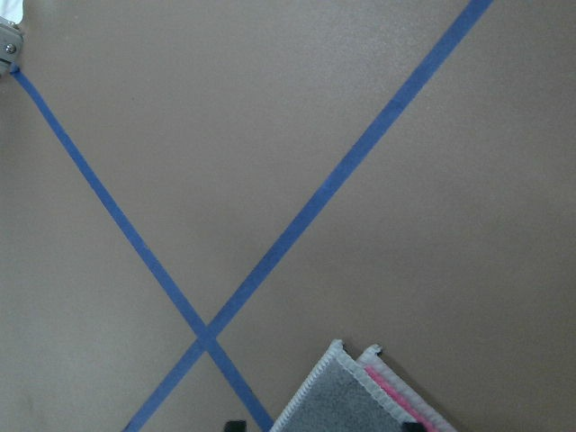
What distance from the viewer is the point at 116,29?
1.186ft

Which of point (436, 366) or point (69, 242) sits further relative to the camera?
point (69, 242)

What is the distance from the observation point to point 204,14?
1.023 ft

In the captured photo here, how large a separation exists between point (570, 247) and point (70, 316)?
1.129ft

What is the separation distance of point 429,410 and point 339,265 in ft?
0.274

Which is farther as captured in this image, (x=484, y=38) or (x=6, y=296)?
(x=6, y=296)

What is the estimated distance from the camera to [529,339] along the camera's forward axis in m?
0.185

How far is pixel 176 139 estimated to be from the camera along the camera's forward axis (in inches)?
12.08

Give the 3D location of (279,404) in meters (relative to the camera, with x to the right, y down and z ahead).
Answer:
(-0.005, 0.109, 0.237)

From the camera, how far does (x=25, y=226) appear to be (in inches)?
15.12

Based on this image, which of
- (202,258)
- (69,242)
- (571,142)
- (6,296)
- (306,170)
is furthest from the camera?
(6,296)

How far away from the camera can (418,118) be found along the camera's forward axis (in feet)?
0.733

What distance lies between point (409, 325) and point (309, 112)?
13.7cm

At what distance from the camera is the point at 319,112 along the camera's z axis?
25.3cm

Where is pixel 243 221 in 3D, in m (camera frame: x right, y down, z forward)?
(-0.029, 0.005, 0.268)

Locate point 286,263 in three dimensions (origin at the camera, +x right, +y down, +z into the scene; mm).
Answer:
(-1, 29, 248)

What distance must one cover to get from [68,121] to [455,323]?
356 millimetres

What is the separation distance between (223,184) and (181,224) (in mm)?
44

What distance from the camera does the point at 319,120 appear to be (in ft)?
0.827

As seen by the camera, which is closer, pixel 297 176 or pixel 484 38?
pixel 484 38

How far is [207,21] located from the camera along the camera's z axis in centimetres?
31.0

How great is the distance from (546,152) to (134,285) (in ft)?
0.892

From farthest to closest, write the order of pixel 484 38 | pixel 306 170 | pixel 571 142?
pixel 306 170 > pixel 484 38 > pixel 571 142
